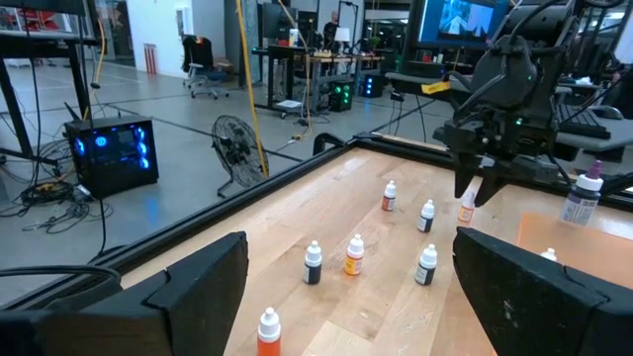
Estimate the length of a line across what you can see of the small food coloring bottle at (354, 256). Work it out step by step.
True size: about 4.7 cm
Edges: (351, 274), (358, 234)
Apparent size = sqrt((358 - 351)^2 + (274 - 234)^2) = 41 px
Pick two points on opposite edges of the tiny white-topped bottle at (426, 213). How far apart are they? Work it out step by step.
True size: about 4.8 cm
Edges: (423, 231), (430, 200)
Apparent size = sqrt((430 - 423)^2 + (231 - 200)^2) = 32 px
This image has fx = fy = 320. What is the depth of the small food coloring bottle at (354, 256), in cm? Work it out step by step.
Distance = focal length * true size / apparent size = 320 * 4.7 / 41 = 36.7 cm
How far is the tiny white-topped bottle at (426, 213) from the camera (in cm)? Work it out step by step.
Distance = focal length * true size / apparent size = 320 * 4.8 / 32 = 48.0 cm
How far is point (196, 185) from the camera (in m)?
2.209
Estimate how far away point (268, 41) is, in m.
3.524
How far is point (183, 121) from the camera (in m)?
3.379
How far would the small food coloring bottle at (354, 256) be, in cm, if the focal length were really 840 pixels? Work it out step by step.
Distance = focal length * true size / apparent size = 840 * 4.7 / 41 = 96.3 cm
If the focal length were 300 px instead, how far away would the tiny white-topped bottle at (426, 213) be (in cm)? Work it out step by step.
Distance = focal length * true size / apparent size = 300 * 4.8 / 32 = 45.0 cm
